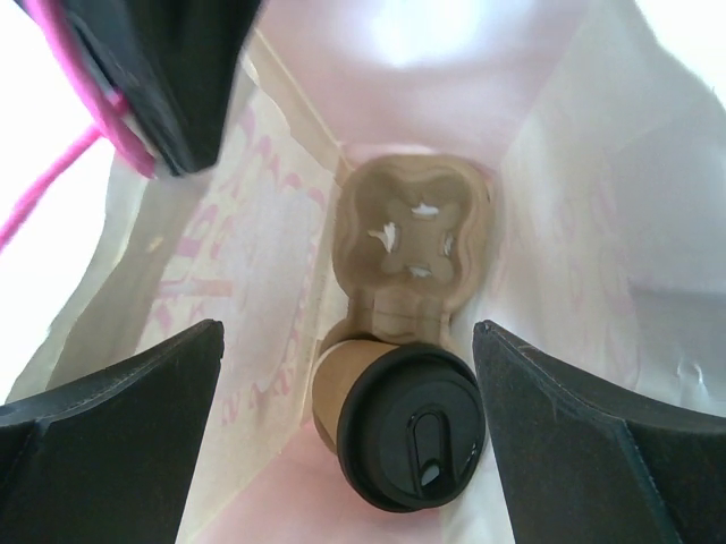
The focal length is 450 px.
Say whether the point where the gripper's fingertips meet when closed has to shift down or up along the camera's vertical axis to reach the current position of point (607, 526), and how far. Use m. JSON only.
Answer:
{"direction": "down", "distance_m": 0.022}

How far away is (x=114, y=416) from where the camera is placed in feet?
0.28

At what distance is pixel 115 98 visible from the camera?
0.08 m

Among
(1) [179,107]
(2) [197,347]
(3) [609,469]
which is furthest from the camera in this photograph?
(2) [197,347]

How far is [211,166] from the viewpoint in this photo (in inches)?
4.46

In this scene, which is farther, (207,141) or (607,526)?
(207,141)

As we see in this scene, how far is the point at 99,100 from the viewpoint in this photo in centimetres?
7.9

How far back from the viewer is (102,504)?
8.2cm

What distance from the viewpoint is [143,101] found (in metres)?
0.08

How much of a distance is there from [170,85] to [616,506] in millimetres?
104

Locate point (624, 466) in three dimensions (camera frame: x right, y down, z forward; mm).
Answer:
(38, 28, 64)

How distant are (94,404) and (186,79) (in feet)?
0.21

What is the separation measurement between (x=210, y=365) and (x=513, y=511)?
9.5cm

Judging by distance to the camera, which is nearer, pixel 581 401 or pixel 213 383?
pixel 581 401

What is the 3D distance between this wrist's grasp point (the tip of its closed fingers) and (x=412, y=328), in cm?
14.5

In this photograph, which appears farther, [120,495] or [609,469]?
[120,495]

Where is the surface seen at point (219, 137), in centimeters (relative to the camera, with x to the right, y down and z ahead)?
(-3.7, -3.5, 11.2)

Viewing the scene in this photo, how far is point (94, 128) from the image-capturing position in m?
0.08

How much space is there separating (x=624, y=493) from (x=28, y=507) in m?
0.09

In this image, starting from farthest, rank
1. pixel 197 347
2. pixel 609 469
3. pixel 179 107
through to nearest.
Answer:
pixel 197 347, pixel 179 107, pixel 609 469

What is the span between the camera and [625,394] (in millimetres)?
86

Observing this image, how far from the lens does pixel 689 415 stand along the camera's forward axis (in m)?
0.07

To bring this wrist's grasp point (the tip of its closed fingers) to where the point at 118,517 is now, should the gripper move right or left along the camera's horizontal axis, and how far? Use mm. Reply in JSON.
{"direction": "left", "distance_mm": 43}

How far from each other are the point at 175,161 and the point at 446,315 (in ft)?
0.69

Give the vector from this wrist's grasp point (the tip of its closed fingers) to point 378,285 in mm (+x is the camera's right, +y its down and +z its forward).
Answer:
(15, -14, 155)

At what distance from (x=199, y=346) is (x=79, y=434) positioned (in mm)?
54

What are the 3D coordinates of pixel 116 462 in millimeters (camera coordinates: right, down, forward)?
(-49, 36, 86)
